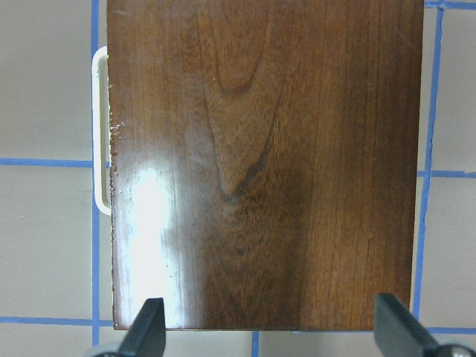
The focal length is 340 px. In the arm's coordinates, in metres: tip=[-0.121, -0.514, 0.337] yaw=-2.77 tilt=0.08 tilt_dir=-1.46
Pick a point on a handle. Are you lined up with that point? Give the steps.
Handle: at (101, 53)
Spot straight below the gripper: (252, 239)
Offset right in the image ≈ -0.143 m
Offset up in the image ≈ 0.177 m
Image right, in the arm's axes = (cos(yaw), sin(yaw)) = (cos(-2.77), sin(-2.77)) = (-0.932, -0.363)
Image up, in the arm's axes = (-sin(yaw), cos(yaw)) = (0.363, -0.932)
Move = offset right × image right + offset up × image up = -0.143 × (-0.932, -0.363) + 0.177 × (0.363, -0.932) = (0.198, -0.113) m
New position = tip + move = (-0.121, -0.514) + (0.198, -0.113) = (0.077, -0.627) m
Distance to move = √(0.198² + (-0.113)²) = 0.228 m
Lined up (within 0.02 m)? 0.228 ≥ 0.02, so no
